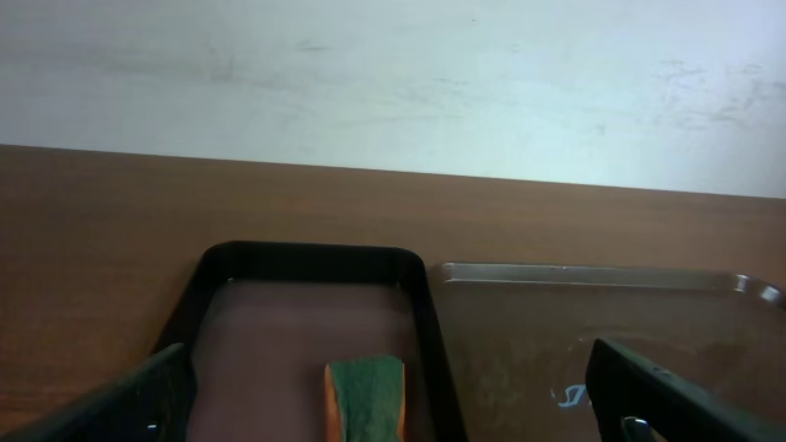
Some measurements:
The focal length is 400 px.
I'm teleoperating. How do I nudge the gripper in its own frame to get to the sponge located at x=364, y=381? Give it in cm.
left: 1.9 centimeters, down: 13.1 centimeters and forward: 11.2 centimeters
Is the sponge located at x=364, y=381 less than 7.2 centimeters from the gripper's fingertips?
no
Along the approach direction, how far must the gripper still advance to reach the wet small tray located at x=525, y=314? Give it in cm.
22.4 centimeters
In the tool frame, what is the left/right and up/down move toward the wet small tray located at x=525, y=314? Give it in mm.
right: 121 millimeters and down: 168 millimeters
